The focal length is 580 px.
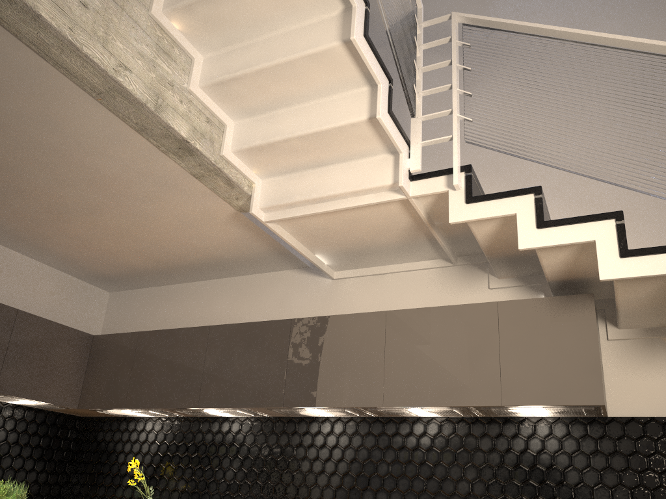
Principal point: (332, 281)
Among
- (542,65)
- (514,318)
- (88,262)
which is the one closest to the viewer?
(542,65)

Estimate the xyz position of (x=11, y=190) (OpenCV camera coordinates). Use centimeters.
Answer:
(-178, -50, 319)

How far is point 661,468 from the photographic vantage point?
2.65 metres

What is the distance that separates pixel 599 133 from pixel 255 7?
1.53 m

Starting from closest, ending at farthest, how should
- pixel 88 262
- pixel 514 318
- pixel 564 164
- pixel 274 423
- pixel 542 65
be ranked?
pixel 564 164 → pixel 542 65 → pixel 514 318 → pixel 274 423 → pixel 88 262

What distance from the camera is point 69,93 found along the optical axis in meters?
2.36

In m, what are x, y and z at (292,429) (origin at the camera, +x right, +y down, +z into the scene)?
(-0.25, 0.92, 3.56)

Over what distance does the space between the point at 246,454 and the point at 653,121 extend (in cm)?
285

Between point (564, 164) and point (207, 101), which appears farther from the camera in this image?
point (207, 101)

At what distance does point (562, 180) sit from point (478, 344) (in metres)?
1.20

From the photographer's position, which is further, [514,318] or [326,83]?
[514,318]

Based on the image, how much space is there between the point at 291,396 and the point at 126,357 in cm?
135

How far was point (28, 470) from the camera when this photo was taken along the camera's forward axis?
13.0 ft

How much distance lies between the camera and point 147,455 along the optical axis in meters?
3.98

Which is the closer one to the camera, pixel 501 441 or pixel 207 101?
pixel 207 101

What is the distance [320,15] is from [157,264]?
7.39ft

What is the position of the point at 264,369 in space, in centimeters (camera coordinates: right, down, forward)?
(-40, 52, 339)

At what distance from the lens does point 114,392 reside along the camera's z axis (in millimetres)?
3852

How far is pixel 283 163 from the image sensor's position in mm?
2939

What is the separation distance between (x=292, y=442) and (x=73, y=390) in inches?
62.8

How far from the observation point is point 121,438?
4132 millimetres

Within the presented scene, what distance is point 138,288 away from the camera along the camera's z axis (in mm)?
4604

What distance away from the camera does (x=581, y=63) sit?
252 centimetres
